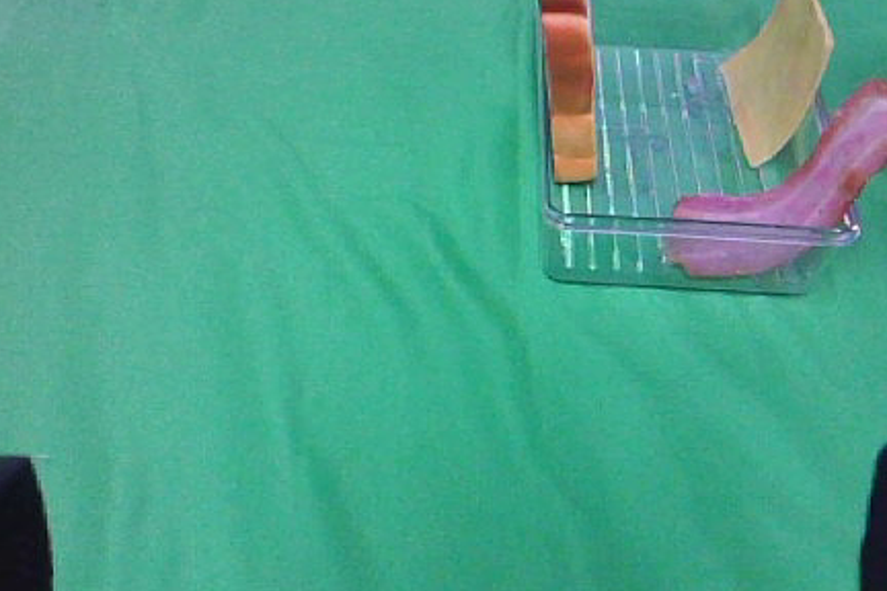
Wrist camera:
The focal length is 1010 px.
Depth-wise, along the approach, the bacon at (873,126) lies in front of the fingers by 31.5 cm.
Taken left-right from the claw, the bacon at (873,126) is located 18.0 cm right.
